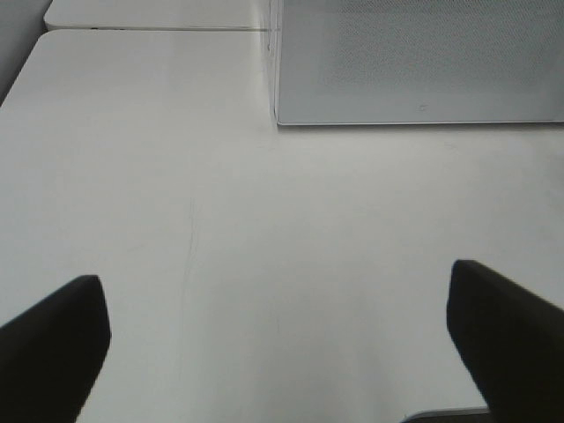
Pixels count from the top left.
<question>Depth of pixel (143, 397) from the viewer (mm)? Tell me briefly.</question>
<answer>Roughly 340 millimeters from the viewpoint.</answer>
<question>Tell me the distance from the camera to pixel (505, 97). I need it in mm. Tell me briefly.</question>
<answer>Looks like 539 millimeters.</answer>
<question>closer one? pixel (179, 149) / pixel (388, 229)
Tell me briefly.</question>
<answer>Pixel (388, 229), by the look of it.</answer>
<question>Pixel (350, 48) and pixel (446, 132): which one is nearer to the camera? Tell me briefly.</question>
<answer>Pixel (350, 48), it seems.</answer>
<question>What depth would a depth sensor at the camera report for pixel (26, 372) (mm)? Tell me briefly.</question>
<answer>It's roughly 85 millimeters from the lens.</answer>
<question>How distant is pixel (388, 229) from pixel (446, 132) (mm)? Tell me briefly.</question>
<answer>Estimated: 186 millimeters.</answer>
